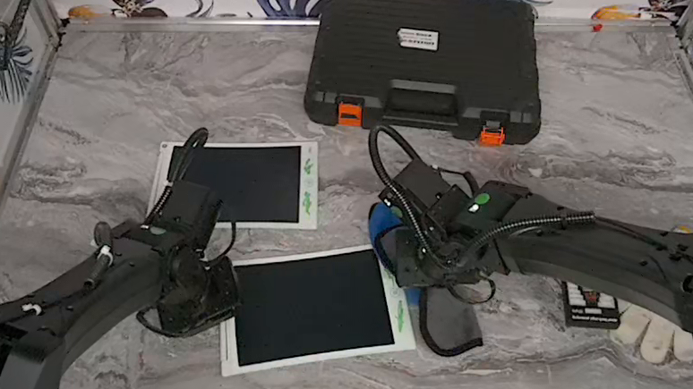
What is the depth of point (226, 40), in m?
1.224
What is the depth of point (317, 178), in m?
1.033
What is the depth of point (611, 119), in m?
1.111
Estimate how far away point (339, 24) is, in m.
1.148
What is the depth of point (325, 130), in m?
1.089
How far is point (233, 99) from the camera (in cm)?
113.4
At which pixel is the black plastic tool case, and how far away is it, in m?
(404, 58), 1.109 m
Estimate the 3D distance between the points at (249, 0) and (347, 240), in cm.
51.7
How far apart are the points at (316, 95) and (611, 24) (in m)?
0.616
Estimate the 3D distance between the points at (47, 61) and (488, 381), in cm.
94.5
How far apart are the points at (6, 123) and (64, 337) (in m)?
0.774
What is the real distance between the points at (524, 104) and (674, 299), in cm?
56.8
